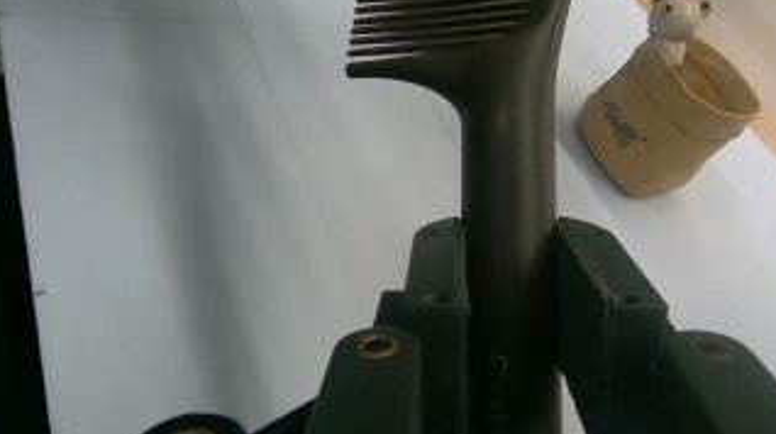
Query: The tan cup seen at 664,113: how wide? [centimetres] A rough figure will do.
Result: 10 centimetres
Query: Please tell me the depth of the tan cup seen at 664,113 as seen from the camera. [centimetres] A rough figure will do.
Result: 30 centimetres
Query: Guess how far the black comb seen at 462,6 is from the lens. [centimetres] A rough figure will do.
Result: 10 centimetres
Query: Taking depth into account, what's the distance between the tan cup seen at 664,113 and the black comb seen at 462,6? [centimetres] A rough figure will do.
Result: 23 centimetres
